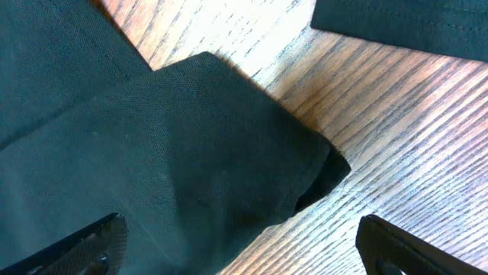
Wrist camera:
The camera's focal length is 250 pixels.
- Tell the distance of the fingers tips to the black cloth at (439, 27). No need to be exact. Reply in plain English.
- I estimate 0.12 meters.
